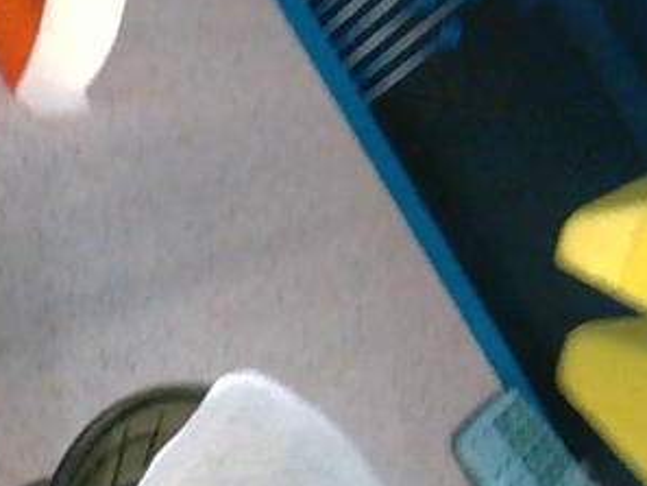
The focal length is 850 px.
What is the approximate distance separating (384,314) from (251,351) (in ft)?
0.51

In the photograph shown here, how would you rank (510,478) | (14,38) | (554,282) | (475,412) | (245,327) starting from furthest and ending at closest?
(554,282) > (475,412) > (510,478) > (245,327) > (14,38)

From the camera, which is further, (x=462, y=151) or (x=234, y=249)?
(x=462, y=151)

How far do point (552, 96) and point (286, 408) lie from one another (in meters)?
0.54

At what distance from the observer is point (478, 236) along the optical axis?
2.494 ft

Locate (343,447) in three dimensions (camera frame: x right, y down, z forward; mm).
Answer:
(5, 56, 231)

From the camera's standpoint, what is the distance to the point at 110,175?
1.597 feet

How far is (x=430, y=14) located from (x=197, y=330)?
398 mm

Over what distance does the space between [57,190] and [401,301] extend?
0.30m

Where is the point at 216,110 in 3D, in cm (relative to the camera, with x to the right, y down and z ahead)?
(-7.5, -9.2, 60.0)

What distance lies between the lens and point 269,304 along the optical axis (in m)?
0.54

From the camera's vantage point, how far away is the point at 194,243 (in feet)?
1.68

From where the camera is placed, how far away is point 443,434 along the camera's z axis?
60.7 cm

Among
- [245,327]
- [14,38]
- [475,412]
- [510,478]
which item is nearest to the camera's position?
[14,38]

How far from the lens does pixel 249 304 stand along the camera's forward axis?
0.52 m

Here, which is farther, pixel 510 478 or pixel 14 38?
pixel 510 478

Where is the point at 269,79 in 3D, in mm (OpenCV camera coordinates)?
(-44, -125, 673)

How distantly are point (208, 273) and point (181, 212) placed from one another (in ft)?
0.14

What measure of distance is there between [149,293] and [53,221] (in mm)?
65

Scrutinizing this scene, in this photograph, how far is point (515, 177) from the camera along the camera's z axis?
736 mm

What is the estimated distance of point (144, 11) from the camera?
23.37 inches

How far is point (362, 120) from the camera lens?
0.77m
